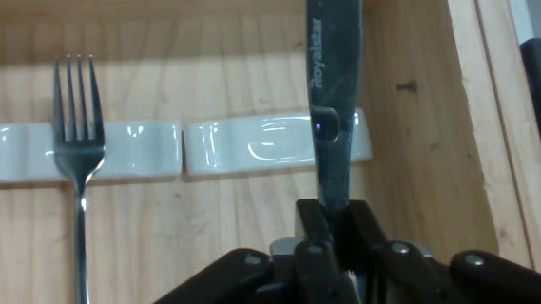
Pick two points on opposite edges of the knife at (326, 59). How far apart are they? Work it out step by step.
Actual size ~ 1.5 cm
Edge pixels: (306, 60), (360, 59)
Size in the image = sqrt((360 - 306)**2 + (60 - 59)**2) = 54 px
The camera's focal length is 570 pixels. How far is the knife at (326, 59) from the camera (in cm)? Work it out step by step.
Depth = focal length * actual size / size in the image = 570 * 1.5 / 54 = 15.8 cm
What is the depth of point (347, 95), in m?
0.17
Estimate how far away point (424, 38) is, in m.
0.32
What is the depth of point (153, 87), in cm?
36.2
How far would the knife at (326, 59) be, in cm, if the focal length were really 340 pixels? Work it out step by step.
Depth = focal length * actual size / size in the image = 340 * 1.5 / 54 = 9.4 cm
